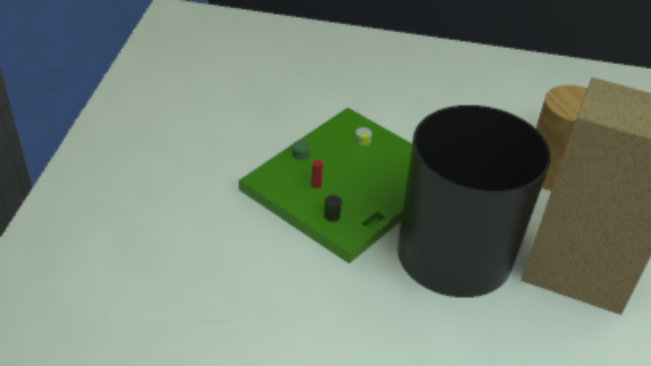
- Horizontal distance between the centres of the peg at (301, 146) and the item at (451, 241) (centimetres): 17.3 centimetres
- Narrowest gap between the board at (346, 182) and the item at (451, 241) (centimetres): 0.8 centimetres
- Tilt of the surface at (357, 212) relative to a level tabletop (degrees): 1 deg
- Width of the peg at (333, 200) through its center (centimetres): 1.5 centimetres
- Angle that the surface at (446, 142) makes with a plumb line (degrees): 1 deg
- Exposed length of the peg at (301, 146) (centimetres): 1.0 centimetres
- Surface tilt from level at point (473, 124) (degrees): 89 deg
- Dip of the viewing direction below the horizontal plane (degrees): 42 deg
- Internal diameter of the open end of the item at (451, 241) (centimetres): 10.0 centimetres
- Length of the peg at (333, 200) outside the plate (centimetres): 1.8 centimetres
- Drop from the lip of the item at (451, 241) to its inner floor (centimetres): 11.3 centimetres
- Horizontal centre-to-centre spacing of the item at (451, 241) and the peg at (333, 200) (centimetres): 10.9 centimetres
